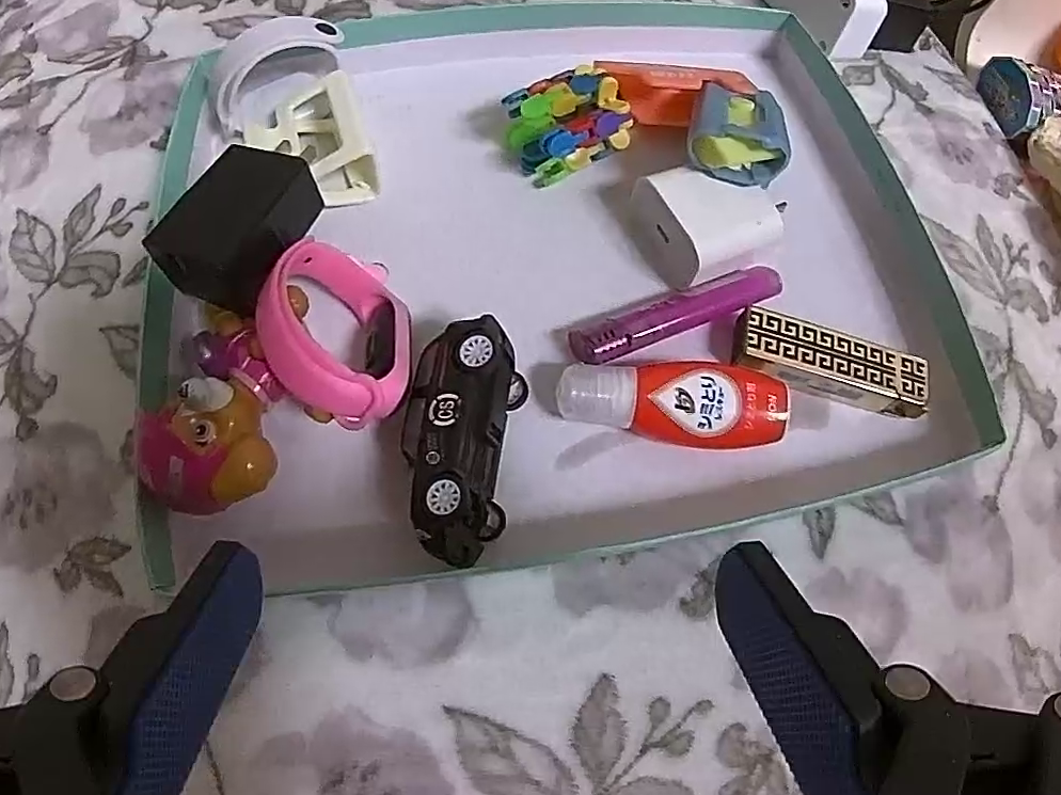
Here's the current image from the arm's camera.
For an observer opposite the camera and looking at it, does the purple tube appear to the right of the bear toy?
=> no
Does a push to the left in the image carry the purple tube toward or away from the black toy car?
=> toward
A gripper sweeps horizontally across the image from the right edge to the left edge. Which does it pass first, the black toy car or the bear toy?
=> the black toy car
Would the gold patterned box seen at (835,362) be on the left or right hand side of a person looking over the camera's shoulder?
=> right
